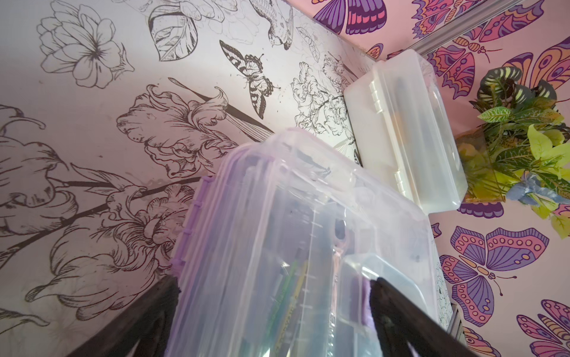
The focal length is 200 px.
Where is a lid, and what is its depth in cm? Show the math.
Pixel: (394, 104)
Edge pixels: (381, 61), (426, 213)
Apparent span = sqrt((426 - 381)^2 + (213 - 61)^2) = 159 px
Real span: about 25.5 cm
Depth = focal length * real span / apparent span = 200 * 25.5 / 159 = 32.1 cm
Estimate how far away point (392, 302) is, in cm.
8.2
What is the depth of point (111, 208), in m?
0.147
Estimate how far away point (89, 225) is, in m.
0.138
